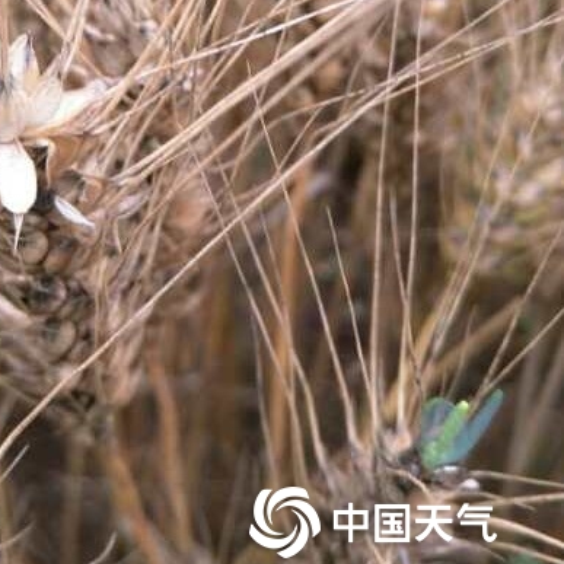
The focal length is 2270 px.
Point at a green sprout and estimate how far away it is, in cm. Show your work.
Pixel: (453, 429)
Edge pixels: (420, 455), (502, 392)
Apparent span = √((502 − 420)² + (455 − 392)²) = 103 px
Actual span ≈ 1.2 cm
Depth = focal length × actual span ÷ apparent span = 2270 × 1.2 ÷ 103 = 26.4 cm
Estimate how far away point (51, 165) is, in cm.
25.0
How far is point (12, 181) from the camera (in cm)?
24.3
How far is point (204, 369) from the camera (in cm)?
36.7
